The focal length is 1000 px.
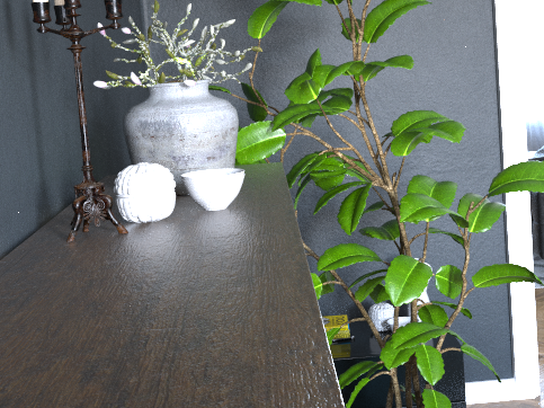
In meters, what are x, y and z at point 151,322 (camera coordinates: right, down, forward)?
(-0.13, 0.13, 1.08)

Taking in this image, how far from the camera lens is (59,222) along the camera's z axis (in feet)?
6.05

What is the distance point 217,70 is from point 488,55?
1059 mm

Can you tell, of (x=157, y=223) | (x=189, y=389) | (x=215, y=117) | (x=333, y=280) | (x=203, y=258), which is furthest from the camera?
(x=333, y=280)

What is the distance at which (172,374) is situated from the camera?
90 cm

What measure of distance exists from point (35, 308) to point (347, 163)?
5.97 feet

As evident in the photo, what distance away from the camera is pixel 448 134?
2.64 metres

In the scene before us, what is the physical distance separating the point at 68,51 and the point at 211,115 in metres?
0.44

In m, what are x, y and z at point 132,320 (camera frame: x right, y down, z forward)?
(-0.15, 0.13, 1.10)

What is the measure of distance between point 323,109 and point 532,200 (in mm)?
3369

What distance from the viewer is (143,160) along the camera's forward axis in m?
2.06

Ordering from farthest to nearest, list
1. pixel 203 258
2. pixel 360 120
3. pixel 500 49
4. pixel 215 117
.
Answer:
pixel 500 49 → pixel 360 120 → pixel 215 117 → pixel 203 258

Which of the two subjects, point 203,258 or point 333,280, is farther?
point 333,280

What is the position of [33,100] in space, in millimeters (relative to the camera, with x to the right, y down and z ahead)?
(-448, -194, 1890)

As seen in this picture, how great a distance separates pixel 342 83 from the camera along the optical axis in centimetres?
387

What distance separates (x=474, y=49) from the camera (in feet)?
12.6

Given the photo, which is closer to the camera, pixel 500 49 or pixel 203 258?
pixel 203 258

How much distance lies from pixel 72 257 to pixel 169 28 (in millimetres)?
2454

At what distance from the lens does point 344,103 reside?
9.55 ft

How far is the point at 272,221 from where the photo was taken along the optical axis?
1.67 metres

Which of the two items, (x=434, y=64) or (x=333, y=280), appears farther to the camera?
(x=434, y=64)

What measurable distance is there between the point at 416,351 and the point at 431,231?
366 mm

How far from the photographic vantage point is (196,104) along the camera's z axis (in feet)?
6.70
